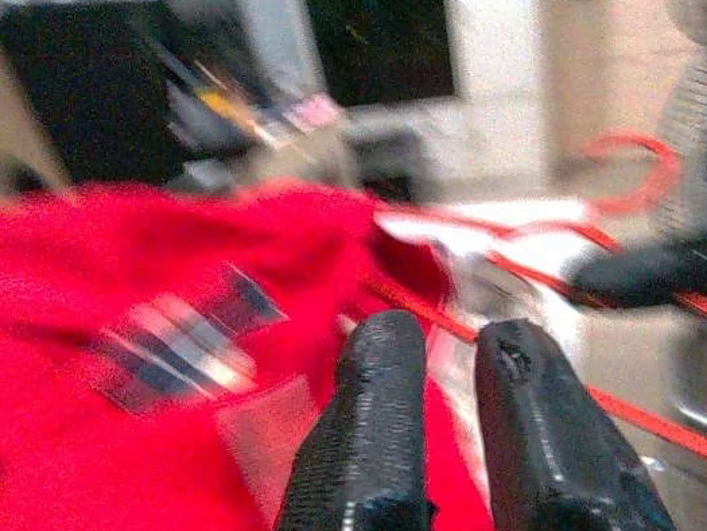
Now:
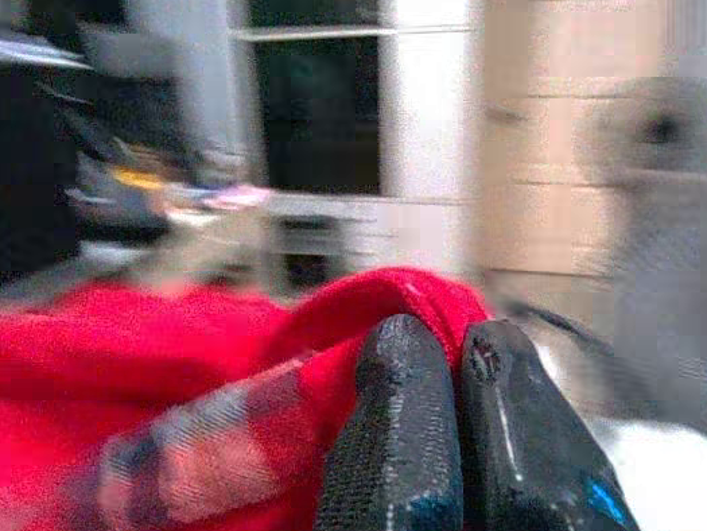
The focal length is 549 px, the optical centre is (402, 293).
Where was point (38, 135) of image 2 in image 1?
[131, 61]
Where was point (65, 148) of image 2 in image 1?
[155, 77]
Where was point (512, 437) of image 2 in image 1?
on the gripper
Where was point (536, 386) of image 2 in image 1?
on the gripper
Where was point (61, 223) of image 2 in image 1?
[164, 145]
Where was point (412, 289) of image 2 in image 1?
moved
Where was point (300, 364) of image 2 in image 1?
moved
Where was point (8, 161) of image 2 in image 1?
[111, 88]
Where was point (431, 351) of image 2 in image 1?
on the gripper
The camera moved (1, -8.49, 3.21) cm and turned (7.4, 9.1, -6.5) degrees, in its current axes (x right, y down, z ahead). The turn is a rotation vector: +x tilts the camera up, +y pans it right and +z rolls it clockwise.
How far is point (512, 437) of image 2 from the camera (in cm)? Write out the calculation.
Match in image 1: it moves with the camera, so can't triangulate
Depth by eye ≈ 6.4 cm
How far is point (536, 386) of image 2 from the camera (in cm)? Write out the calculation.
Match in image 1: it moves with the camera, so can't triangulate
Depth by eye ≈ 7.3 cm
